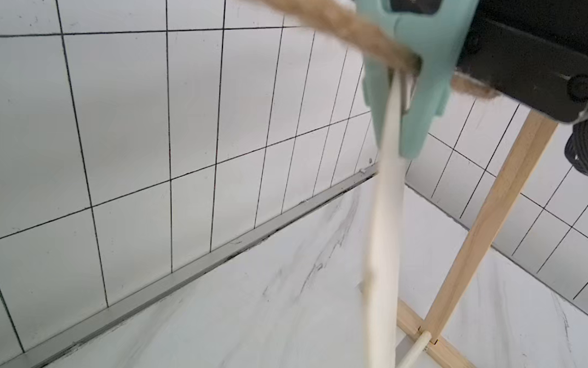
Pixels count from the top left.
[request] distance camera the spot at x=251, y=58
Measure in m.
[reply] 0.431
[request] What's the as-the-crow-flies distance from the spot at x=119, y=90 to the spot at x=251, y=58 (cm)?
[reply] 13.5
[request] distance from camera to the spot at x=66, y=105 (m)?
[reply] 0.345
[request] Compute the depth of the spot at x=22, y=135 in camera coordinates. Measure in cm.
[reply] 33.9
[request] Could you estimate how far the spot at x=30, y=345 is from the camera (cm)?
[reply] 44.7
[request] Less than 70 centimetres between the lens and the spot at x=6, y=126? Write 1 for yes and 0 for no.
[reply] 1
